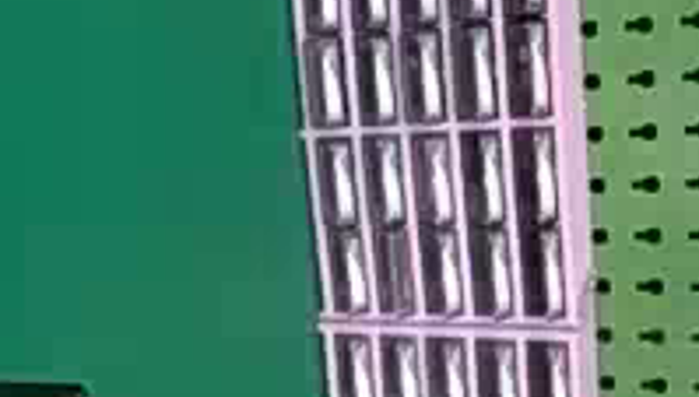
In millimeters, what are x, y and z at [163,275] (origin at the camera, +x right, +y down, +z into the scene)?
(-112, 47, 487)

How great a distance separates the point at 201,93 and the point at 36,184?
155mm

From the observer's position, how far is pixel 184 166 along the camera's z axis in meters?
0.51

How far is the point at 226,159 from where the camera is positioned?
55.3 cm

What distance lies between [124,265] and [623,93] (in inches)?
18.34

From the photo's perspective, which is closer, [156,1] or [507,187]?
[156,1]

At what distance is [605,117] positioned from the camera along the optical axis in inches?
27.28

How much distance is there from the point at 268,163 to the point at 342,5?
0.14m

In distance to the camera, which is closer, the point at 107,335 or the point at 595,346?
the point at 107,335

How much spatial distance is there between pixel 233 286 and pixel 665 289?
407 millimetres

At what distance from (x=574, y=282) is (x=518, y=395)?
103 mm

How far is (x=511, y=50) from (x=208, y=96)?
22.6 cm

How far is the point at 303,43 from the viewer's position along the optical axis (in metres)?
0.63

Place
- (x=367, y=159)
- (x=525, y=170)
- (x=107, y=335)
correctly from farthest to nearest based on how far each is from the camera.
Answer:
(x=367, y=159) → (x=525, y=170) → (x=107, y=335)

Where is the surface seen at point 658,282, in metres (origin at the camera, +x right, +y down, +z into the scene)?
(0.298, 0.082, 0.708)

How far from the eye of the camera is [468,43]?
582 millimetres

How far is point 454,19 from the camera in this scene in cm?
57.7

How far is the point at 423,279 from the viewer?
63.2 cm

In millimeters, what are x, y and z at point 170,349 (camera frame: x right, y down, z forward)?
(-109, 93, 494)

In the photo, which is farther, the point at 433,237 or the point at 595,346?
the point at 595,346

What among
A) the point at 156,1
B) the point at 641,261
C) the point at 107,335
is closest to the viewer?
the point at 107,335

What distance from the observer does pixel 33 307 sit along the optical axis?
1.294ft

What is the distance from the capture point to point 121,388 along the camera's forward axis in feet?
1.48
